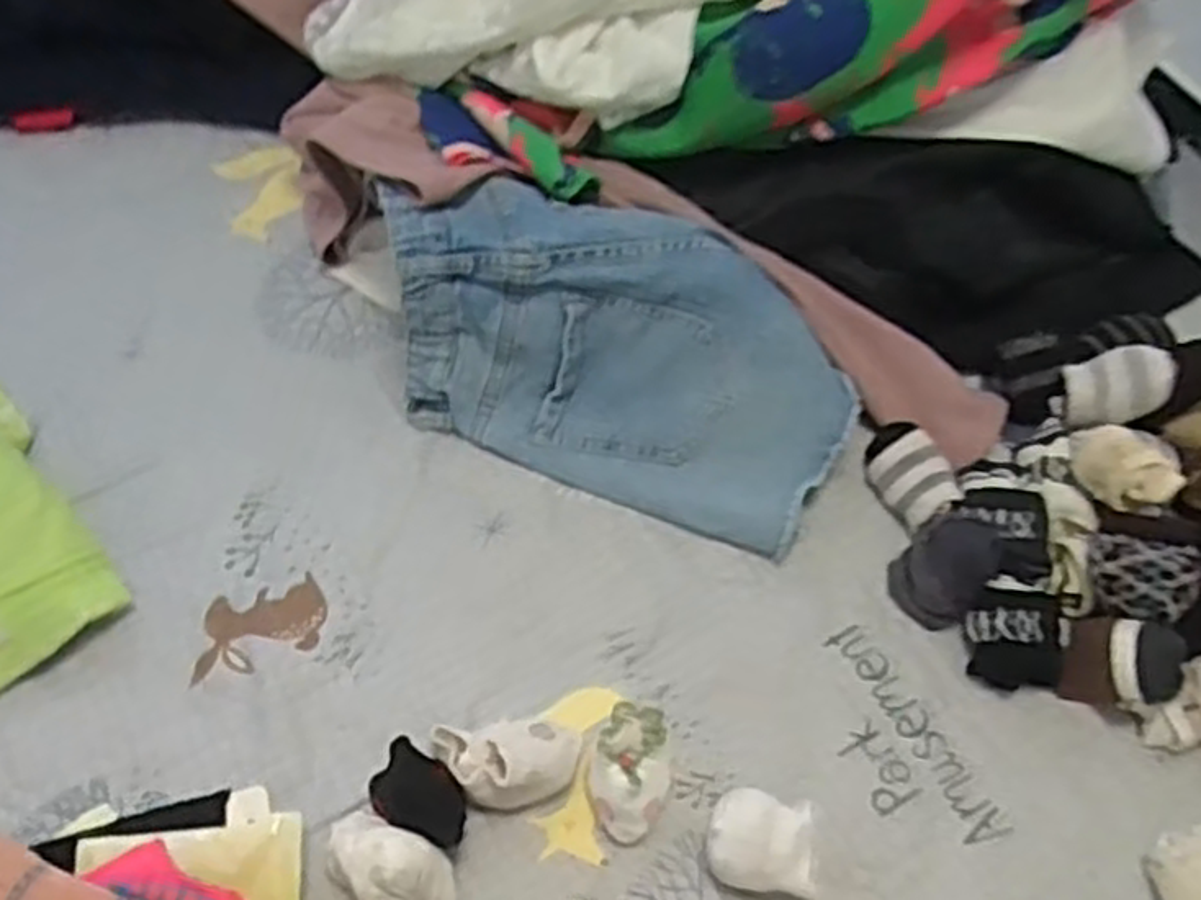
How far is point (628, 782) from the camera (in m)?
0.71
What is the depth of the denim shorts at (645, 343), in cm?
84.8
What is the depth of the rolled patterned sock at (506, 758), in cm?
72.3
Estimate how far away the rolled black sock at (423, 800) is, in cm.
71.2
